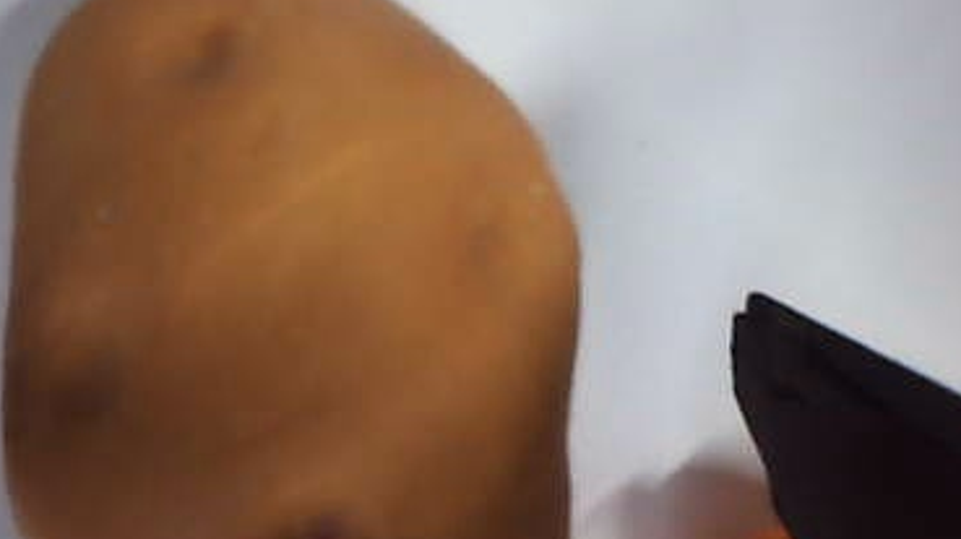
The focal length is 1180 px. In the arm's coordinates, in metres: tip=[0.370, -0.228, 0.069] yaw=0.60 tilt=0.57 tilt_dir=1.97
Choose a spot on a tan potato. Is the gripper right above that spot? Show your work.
Tan potato: at (282, 337)
Going straight down, the gripper lands at: (339, 339)
Gap right in the picture ≈ -0.007 m
Gap up in the picture ≈ 0.000 m
Picture right, in the arm's axes = (cos(yaw), sin(yaw)) = (cos(0.60), sin(0.60)) = (0.825, 0.565)
Picture up, in the arm's axes = (-sin(yaw), cos(yaw)) = (-0.565, 0.825)
Move = gap right · picture right + gap up · picture up = -0.007 · (0.825, 0.565) + 0.000 · (-0.565, 0.825) = (-0.006, -0.004) m
Goal = tip + move = (0.370, -0.228) + (-0.006, -0.004) = (0.364, -0.232) m
Distance to move = √((-0.006)² + (-0.004)²) = 0.007 m
Lined up (within 0.02 m)? 0.007 < 0.02, so yes
